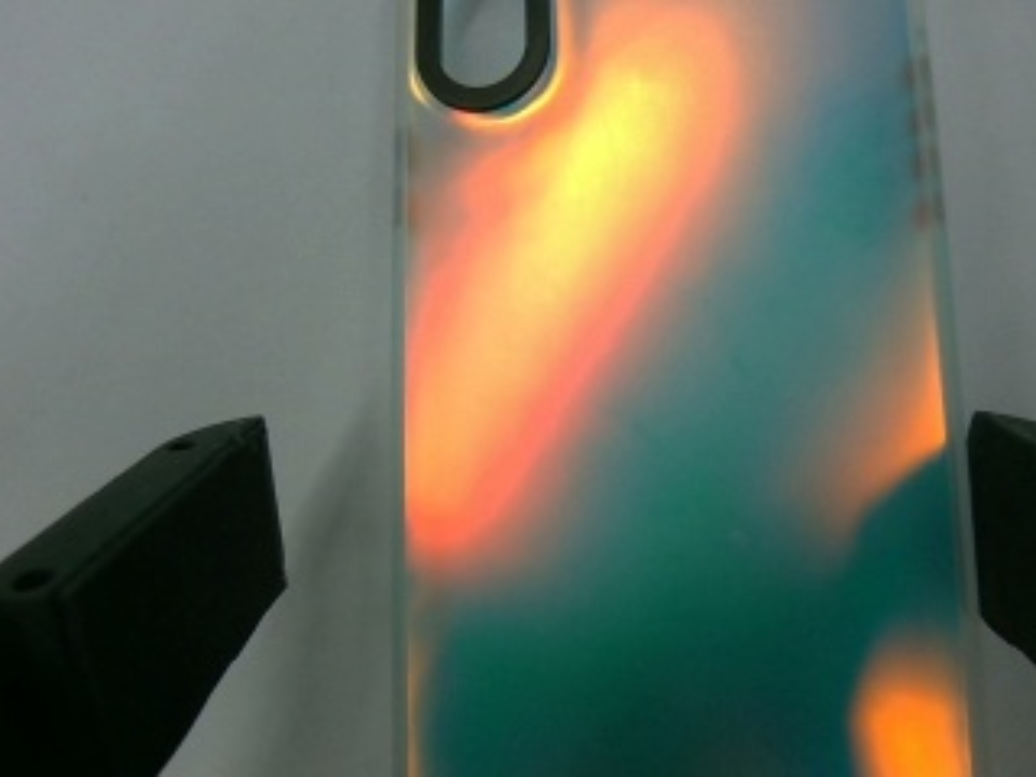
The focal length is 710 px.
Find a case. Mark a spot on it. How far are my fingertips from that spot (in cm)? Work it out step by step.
Where the fingertips would meet: pixel (616, 435), depth ≈ 11.4 cm
Case: pixel (681, 487), depth ≈ 9.0 cm
Forward = object depth - fingertip depth = 9.0 - 11.4 = -2.4 cm
Right of the fingertips ≈ 0.6 cm
Down from the fingertips ≈ 0.5 cm
Straight-line distance = sqrt(forward^2 + right^2 + down^2) = sqrt((-2.4)^2 + 0.6^2 + 0.5^2) = 2.5 cm
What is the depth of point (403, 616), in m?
0.10
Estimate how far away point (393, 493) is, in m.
0.11
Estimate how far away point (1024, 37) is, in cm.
10.6
